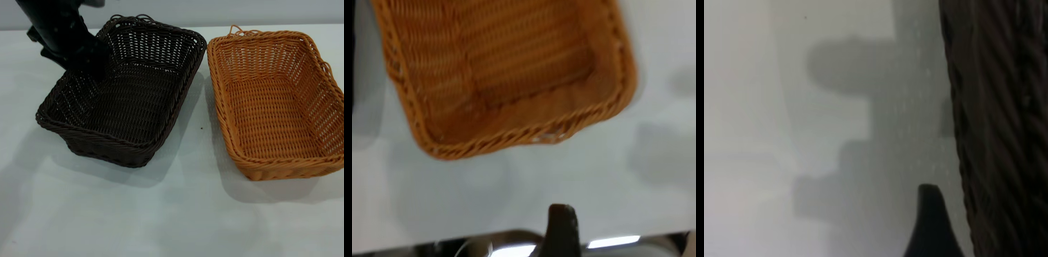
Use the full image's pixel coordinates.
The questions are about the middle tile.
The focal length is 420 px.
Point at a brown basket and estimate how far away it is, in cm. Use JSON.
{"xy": [506, 41], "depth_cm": 43.6}
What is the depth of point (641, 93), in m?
0.400
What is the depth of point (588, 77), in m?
0.412
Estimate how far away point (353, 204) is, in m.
0.516
